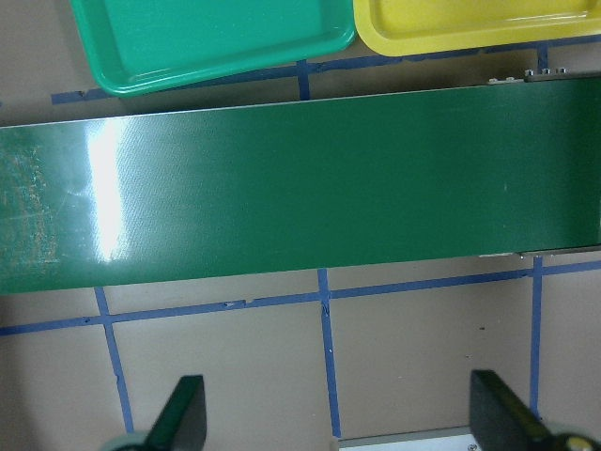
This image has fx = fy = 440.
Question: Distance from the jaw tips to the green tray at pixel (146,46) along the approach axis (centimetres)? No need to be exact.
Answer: around 28 centimetres

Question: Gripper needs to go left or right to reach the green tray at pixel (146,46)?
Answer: left

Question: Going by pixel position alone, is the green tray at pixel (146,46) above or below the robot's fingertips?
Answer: above

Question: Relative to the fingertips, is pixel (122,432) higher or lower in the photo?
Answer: lower

